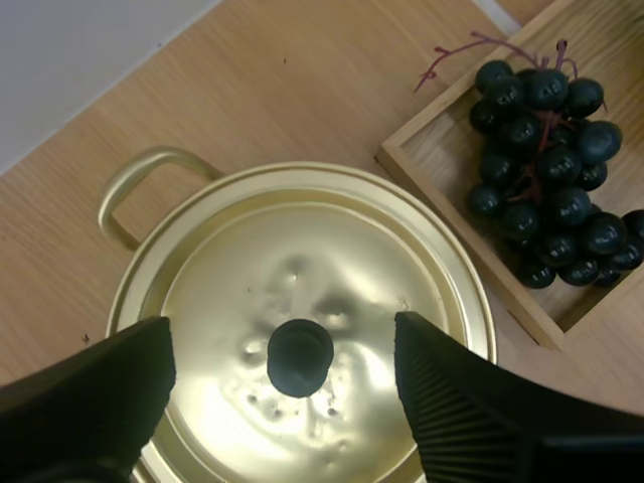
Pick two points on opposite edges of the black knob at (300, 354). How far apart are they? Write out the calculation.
True span ≈ 3.0 cm
Opposite edges: (300, 319), (300, 397)
Apparent span = 397 − 319 = 78 px
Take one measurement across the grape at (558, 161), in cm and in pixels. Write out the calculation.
True span ≈ 1.9 cm
Opposite edges: (558, 146), (558, 182)
Apparent span = 182 − 146 = 36 px
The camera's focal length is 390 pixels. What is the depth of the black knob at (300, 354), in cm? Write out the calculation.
Depth = focal length × true span ÷ apparent span = 390 × 3.0 ÷ 78 = 15.0 cm
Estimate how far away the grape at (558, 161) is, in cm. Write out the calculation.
Depth = focal length × true span ÷ apparent span = 390 × 1.9 ÷ 36 = 20.6 cm
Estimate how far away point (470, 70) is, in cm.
26.0
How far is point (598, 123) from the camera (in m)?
0.20
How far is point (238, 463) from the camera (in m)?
0.17
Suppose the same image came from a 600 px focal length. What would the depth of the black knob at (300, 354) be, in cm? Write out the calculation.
Depth = focal length × true span ÷ apparent span = 600 × 3.0 ÷ 78 = 23.1 cm
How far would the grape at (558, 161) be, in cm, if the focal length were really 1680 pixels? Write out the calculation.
Depth = focal length × true span ÷ apparent span = 1680 × 1.9 ÷ 36 = 88.7 cm
